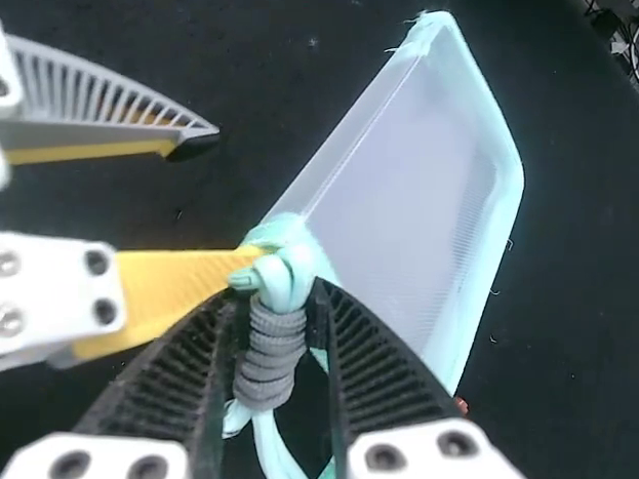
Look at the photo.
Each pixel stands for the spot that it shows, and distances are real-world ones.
Q: Could you work out the distance between the point at (205, 417) and the point at (185, 187)?
A: 201 millimeters
Q: does the point at (129, 297) exceed 220 millimeters in distance from the camera
Answer yes or no.
A: no
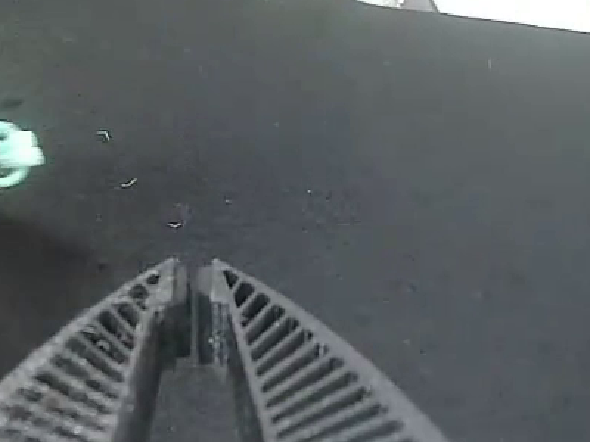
Q: Could you work out the distance between the point at (3, 2) and the point at (118, 357)?
A: 338 millimeters
Q: does the point at (506, 142) exceed 190 millimeters in distance from the camera
Answer yes or no.
A: yes
